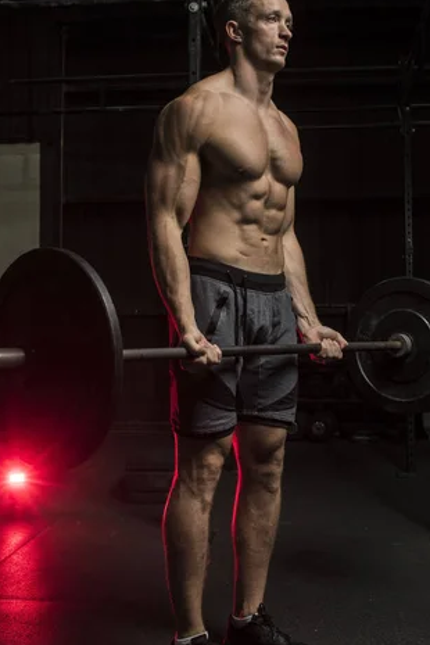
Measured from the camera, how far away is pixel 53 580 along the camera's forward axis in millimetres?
2365

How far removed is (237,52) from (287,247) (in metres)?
0.49

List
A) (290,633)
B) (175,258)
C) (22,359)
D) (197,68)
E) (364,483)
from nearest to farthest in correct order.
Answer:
(22,359) < (175,258) < (290,633) < (197,68) < (364,483)

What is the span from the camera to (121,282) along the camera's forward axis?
5927 millimetres

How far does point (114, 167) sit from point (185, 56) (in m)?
1.05

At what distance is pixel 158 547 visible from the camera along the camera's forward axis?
2751mm

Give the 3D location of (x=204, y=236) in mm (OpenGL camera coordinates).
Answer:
(-24, 195, -1698)

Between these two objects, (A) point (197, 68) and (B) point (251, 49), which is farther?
(A) point (197, 68)

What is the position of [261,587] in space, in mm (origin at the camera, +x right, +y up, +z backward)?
(112, -637, -1799)

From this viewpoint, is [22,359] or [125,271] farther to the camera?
[125,271]

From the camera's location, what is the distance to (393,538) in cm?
282

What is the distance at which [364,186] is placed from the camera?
18.8ft

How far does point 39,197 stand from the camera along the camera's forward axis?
17.4 ft

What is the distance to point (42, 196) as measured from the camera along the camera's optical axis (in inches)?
221

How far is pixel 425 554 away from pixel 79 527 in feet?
4.40

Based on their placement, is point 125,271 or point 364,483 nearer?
point 364,483

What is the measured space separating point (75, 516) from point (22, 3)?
219 centimetres

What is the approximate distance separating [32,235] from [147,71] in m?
1.72

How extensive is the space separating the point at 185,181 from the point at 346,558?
1.56 meters

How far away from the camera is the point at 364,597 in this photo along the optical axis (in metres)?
2.19

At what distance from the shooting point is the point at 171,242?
5.23 ft

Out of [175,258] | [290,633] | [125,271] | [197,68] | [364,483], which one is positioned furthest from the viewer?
[125,271]

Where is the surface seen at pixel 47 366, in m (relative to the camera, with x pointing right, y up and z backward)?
(-0.28, -0.07, -1.25)
